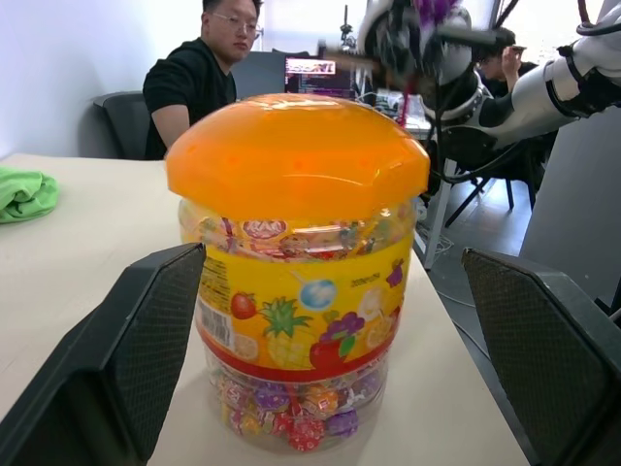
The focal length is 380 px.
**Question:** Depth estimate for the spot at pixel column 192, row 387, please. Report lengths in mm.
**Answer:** 285

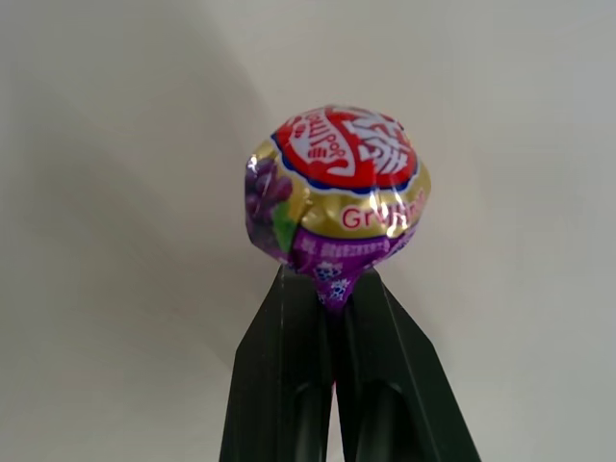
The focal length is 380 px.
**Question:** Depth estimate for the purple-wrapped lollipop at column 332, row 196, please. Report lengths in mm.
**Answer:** 60

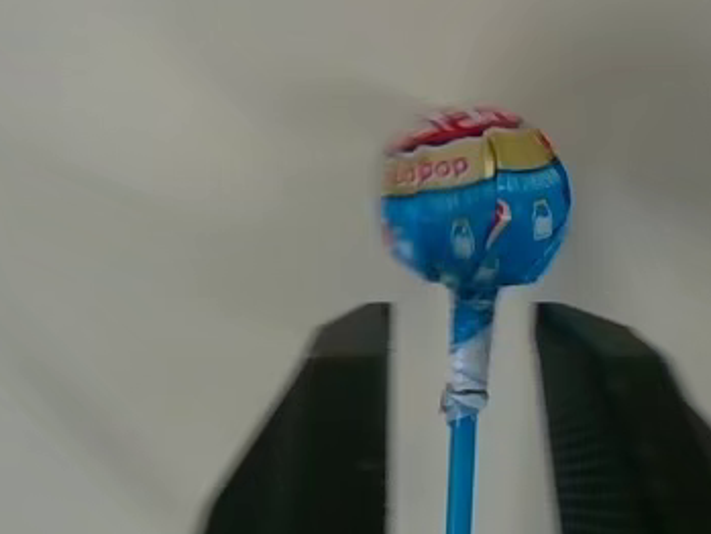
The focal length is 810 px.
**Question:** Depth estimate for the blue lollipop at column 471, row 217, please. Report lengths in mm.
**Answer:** 99

